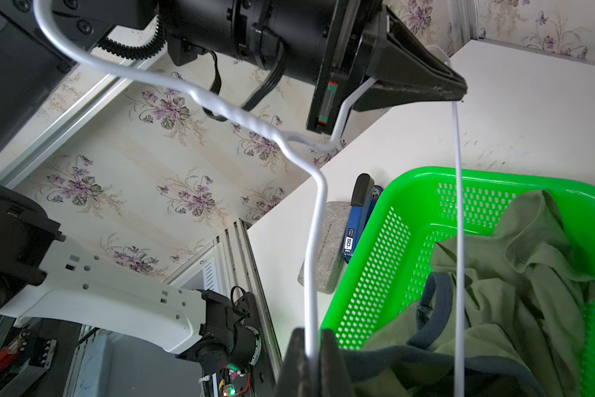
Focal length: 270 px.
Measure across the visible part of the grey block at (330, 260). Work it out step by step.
True size ≈ 16.0 cm
Opposite edges: (327, 293), (337, 201)
Apparent size = √((337 - 327)² + (293 - 201)²) = 93 px
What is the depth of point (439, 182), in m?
0.392
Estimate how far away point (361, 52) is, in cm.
15.7
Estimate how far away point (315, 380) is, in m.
0.074
